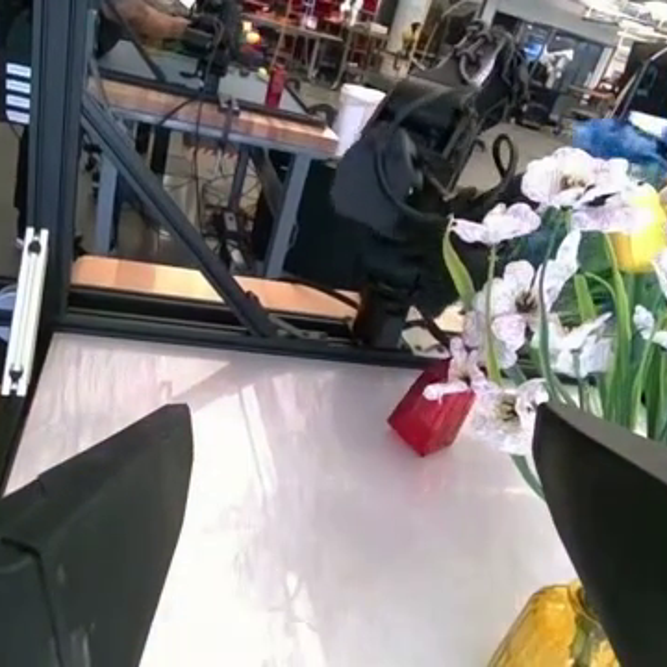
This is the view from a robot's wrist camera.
If you were aiming the camera, would you swing it left or right to put the yellow tulip near (636,247) dead centre?
A. right B. left

A

If the gripper moved right, as seen from its wrist camera, would that carry it toward the yellow vase near (554,638)?
A. yes B. no

A

